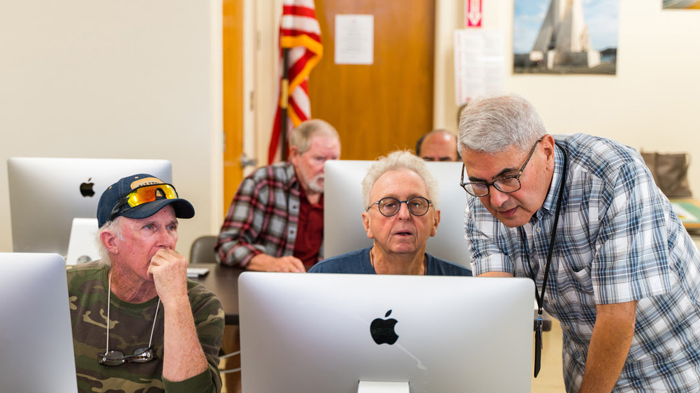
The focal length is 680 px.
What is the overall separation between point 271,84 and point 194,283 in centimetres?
368

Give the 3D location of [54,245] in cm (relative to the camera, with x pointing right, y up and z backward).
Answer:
(-99, -16, -231)

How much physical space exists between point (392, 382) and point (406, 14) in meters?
4.42

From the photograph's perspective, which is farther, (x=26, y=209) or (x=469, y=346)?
(x=26, y=209)

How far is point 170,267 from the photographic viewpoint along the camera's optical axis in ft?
4.97

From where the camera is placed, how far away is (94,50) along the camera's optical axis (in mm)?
3345

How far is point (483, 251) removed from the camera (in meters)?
1.56

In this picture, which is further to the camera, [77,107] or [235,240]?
[77,107]

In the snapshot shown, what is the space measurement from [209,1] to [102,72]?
0.63 metres

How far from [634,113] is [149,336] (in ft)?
13.8

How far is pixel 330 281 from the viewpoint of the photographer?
3.63 ft

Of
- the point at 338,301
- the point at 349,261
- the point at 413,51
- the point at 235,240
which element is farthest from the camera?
the point at 413,51

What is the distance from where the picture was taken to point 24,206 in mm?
2263

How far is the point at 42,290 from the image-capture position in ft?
3.93

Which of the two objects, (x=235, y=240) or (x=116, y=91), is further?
(x=116, y=91)

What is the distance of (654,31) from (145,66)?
351cm

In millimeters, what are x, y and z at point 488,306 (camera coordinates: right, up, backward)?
(222, -177, -1090)

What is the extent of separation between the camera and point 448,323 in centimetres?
109

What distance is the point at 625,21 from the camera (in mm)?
4797

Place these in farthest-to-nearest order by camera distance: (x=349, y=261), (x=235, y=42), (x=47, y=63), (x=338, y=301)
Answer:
(x=235, y=42) → (x=47, y=63) → (x=349, y=261) → (x=338, y=301)

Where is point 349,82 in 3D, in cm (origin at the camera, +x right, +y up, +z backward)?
(-1, 88, -527)

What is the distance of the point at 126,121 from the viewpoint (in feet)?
11.1

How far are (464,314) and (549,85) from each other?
4.12m
